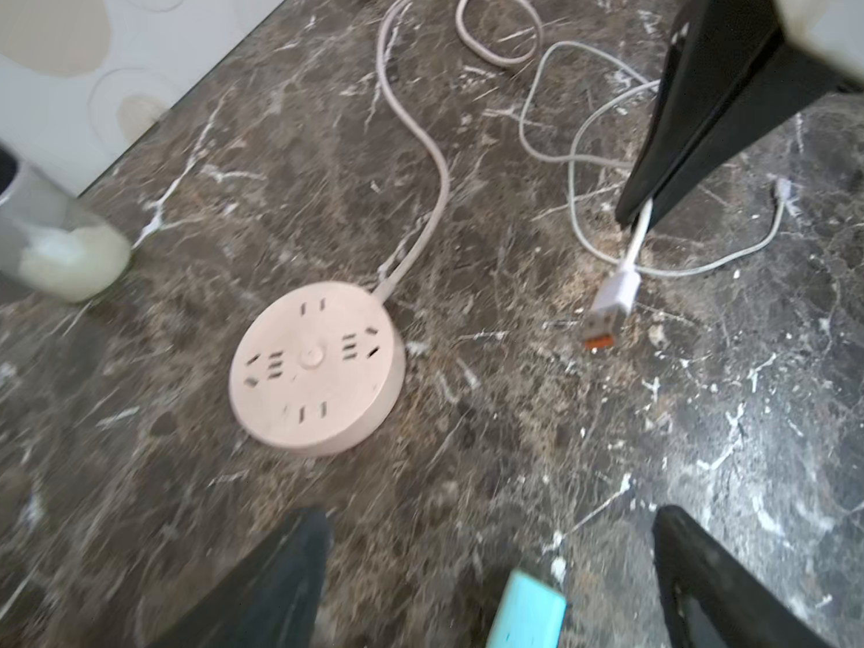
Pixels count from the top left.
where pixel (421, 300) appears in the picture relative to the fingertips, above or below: above
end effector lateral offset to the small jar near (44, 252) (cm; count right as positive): -31.2
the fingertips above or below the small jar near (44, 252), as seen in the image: below
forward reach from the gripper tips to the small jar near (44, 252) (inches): 7.7
